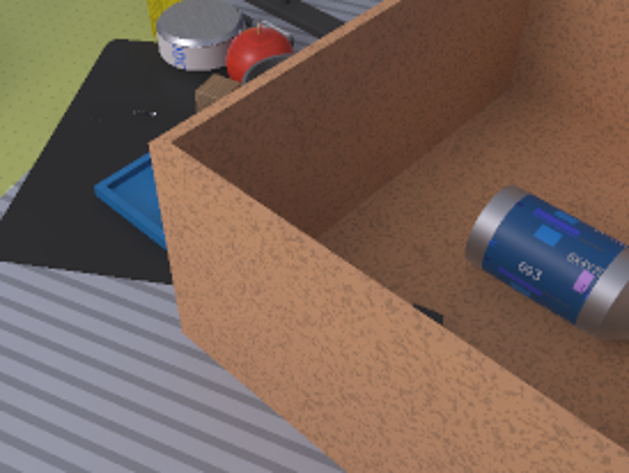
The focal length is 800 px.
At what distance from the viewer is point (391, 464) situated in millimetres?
433

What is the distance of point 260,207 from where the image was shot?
39.4cm

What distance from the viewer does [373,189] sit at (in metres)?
0.642

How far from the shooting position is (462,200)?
2.109ft

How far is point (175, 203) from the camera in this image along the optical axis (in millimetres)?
445

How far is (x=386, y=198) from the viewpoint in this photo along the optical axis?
25.33 inches

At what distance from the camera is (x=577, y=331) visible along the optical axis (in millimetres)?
554

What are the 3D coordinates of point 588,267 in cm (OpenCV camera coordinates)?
(17.3, 2.0, 51.6)

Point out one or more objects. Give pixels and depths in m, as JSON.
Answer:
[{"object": "bottle", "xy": [577, 272], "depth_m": 0.518}, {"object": "can", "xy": [198, 33], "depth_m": 0.750}]

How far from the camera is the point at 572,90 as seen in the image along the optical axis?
0.703 m

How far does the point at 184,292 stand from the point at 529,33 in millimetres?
392

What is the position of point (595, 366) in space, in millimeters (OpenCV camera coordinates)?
(184, 86, 535)
